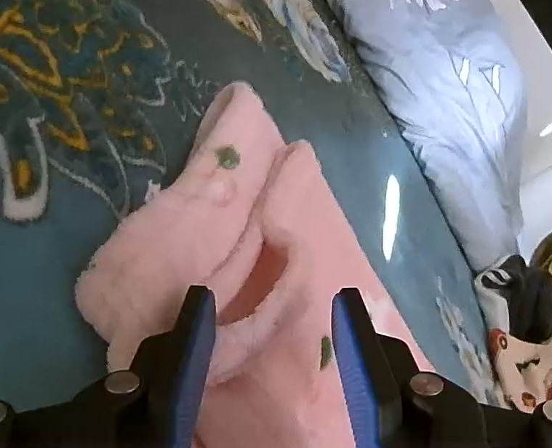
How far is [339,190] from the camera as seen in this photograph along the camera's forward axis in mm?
373

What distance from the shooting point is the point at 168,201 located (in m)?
0.15

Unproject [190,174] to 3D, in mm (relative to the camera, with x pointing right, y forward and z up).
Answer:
(-32, 168, 18)

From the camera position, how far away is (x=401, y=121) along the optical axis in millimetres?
704

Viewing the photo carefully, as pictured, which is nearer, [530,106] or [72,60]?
[72,60]

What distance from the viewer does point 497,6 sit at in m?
1.56

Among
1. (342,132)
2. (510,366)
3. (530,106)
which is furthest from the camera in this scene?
(530,106)

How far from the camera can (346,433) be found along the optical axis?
174 mm

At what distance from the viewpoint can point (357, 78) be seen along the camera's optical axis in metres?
0.65

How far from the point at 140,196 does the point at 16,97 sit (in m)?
0.06

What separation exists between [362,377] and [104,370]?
83 mm

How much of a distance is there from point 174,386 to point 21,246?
2.99 inches

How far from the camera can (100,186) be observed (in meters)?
0.16

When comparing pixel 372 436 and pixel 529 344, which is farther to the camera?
pixel 529 344

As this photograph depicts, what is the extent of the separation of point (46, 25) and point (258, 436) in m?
0.18

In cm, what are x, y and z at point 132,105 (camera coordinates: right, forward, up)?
(-6.6, 19.2, 5.3)

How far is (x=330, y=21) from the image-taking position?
677mm

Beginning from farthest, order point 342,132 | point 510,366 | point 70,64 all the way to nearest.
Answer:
point 510,366 → point 342,132 → point 70,64

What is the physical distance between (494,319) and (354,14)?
1.794 feet

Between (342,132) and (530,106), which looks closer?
(342,132)

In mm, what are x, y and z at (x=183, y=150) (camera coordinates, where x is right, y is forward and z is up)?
(-45, 211, 35)

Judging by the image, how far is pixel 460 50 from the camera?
3.081ft

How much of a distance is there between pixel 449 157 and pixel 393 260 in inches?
15.40
